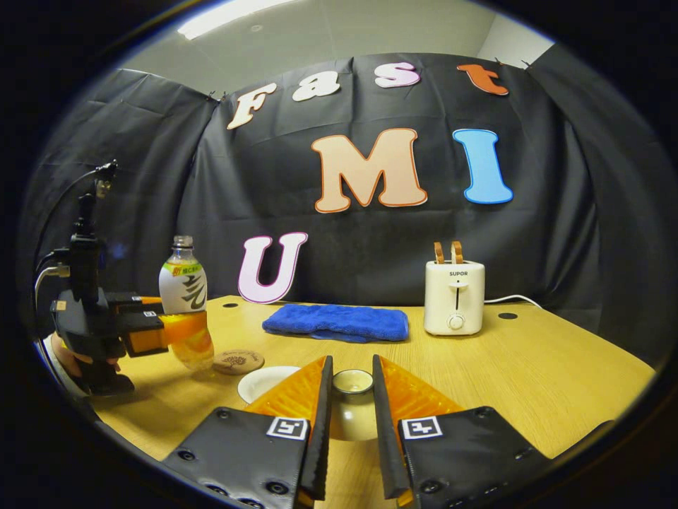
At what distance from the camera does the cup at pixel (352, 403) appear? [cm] 10.7 cm
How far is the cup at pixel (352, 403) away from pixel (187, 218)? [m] 1.118 m
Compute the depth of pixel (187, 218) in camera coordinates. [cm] 89.4 cm
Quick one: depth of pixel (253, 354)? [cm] 38.0 cm
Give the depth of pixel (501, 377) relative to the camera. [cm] 23.3 cm
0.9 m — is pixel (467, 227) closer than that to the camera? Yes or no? Yes
